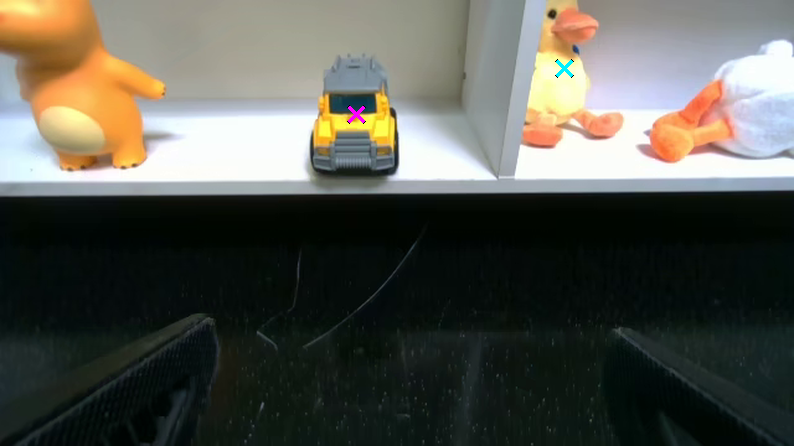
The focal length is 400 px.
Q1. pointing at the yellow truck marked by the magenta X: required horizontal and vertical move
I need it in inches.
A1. left by 1.4 inches, then up by 0.7 inches

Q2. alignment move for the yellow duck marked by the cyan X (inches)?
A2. right by 5.1 inches, then up by 1.6 inches

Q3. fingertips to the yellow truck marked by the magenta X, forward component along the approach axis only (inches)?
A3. 8.4 inches

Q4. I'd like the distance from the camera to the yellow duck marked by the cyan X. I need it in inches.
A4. 13.3 inches

